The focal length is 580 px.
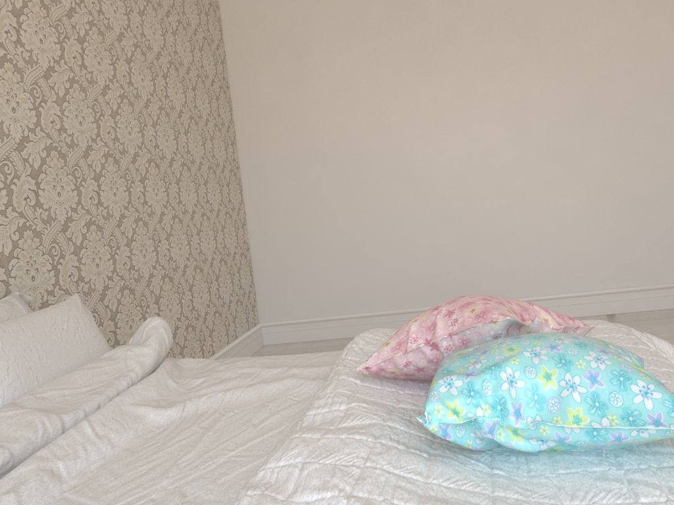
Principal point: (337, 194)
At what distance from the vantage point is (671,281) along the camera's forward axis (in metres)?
3.63

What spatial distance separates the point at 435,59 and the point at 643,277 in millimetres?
1929

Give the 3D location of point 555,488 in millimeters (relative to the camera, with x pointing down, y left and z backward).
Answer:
(371, -276, -732)

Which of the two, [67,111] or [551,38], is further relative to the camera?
[551,38]

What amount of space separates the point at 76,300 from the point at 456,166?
2.68 meters

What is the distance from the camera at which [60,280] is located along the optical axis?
210 centimetres

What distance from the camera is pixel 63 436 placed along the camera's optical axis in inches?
42.1

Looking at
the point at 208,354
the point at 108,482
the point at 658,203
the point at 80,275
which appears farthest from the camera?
the point at 658,203

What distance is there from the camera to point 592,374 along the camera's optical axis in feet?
2.63

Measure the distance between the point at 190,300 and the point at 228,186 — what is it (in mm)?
989

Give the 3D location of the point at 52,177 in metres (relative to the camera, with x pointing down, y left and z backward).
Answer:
(-0.06, 1.04, -2.13)

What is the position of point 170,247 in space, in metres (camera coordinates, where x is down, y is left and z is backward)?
(0.27, 0.85, -2.95)

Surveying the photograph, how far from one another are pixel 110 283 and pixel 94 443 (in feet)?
4.62

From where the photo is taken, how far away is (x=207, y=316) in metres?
3.28

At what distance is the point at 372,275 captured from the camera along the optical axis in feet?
13.0

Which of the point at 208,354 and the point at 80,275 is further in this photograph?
the point at 208,354

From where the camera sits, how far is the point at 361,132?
3.99 metres

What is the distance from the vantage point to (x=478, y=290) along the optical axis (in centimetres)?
384

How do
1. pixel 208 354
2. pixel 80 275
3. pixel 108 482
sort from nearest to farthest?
1. pixel 108 482
2. pixel 80 275
3. pixel 208 354

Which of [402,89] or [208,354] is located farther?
[402,89]

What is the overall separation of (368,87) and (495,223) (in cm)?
125

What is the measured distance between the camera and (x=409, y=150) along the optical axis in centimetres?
393

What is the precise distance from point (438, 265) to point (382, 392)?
282 cm
